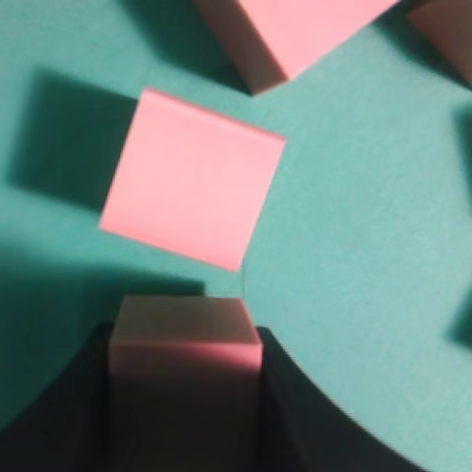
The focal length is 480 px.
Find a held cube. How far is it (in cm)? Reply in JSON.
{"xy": [184, 320], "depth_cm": 10.4}
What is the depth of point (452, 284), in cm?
14.0
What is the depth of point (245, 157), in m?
0.097
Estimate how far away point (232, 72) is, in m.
0.127
